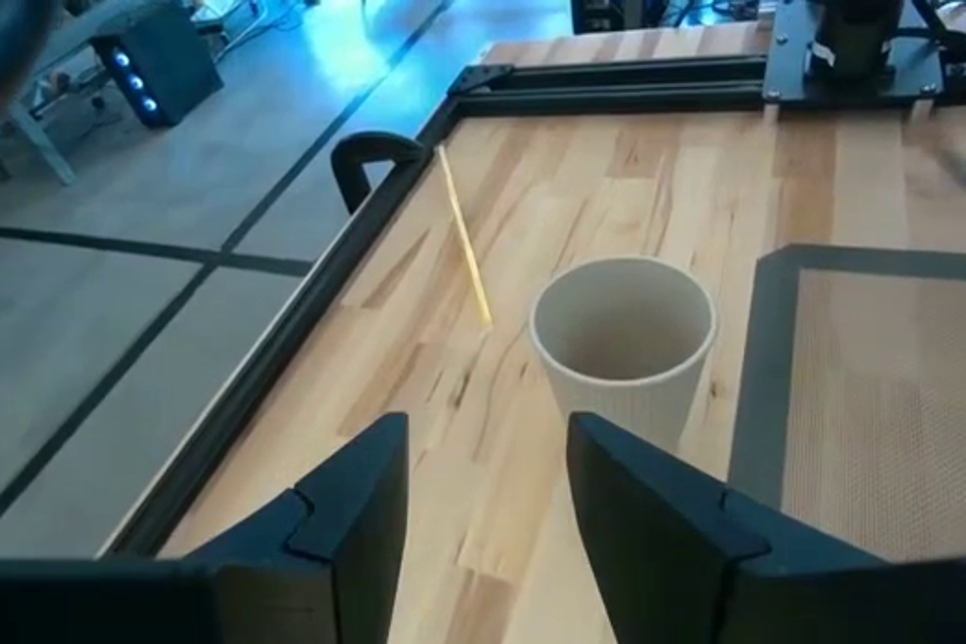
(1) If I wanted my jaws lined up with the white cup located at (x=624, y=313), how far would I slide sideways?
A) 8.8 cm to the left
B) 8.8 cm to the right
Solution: B
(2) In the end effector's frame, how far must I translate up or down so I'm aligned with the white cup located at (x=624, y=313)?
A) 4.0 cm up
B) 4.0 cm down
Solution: B
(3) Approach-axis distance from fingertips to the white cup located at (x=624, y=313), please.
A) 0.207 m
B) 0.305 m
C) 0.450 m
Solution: A
